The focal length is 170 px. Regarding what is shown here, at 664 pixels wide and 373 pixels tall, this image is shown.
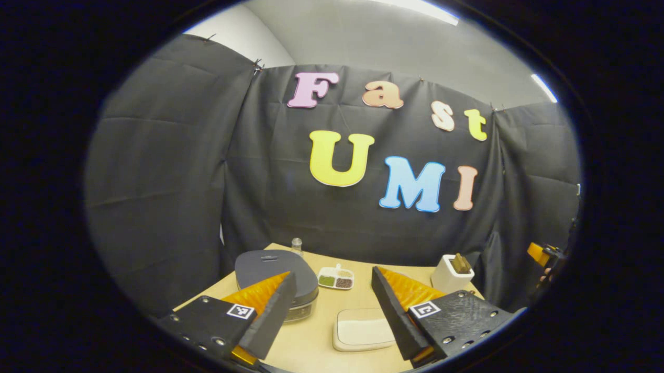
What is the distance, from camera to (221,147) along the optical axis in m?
0.854

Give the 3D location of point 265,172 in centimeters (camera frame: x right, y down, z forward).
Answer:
(-38.5, -9.2, 91.7)

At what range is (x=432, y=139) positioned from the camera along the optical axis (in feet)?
2.561

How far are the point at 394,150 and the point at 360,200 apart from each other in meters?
0.350

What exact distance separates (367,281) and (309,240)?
1.396 feet

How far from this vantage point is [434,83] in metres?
0.744

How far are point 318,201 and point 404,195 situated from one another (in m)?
0.458

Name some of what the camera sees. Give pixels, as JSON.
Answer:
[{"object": "rice cooker", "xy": [261, 266]}, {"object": "worktop", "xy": [312, 339]}]

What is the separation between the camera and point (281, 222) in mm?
942

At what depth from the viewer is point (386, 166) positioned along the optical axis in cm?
82.8

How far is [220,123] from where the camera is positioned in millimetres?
813

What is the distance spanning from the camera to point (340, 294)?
1.767 feet

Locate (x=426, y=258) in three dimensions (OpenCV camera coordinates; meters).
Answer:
(0.571, 0.488, 0.807)

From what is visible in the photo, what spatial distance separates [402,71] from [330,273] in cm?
140.6

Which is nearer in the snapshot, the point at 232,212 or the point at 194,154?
the point at 194,154

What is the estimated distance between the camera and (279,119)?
0.911m

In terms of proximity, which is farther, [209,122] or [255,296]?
[209,122]

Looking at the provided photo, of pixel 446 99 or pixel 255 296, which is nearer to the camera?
pixel 255 296
